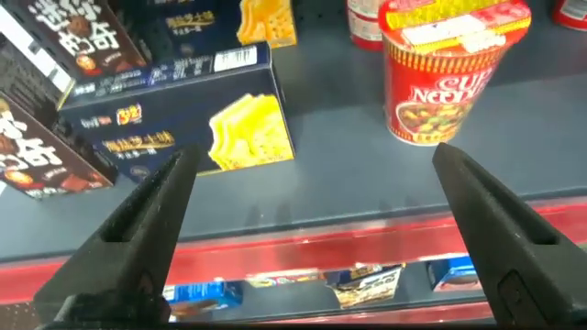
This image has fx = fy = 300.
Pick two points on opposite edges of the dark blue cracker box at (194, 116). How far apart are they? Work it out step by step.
Real size ≈ 16.2 cm
Endpoints: (85, 138), (283, 99)
Size in the image = sqrt((283 - 85)^2 + (138 - 99)^2) = 202 px
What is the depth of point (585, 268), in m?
0.070
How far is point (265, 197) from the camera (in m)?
0.264
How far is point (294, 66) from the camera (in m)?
0.363
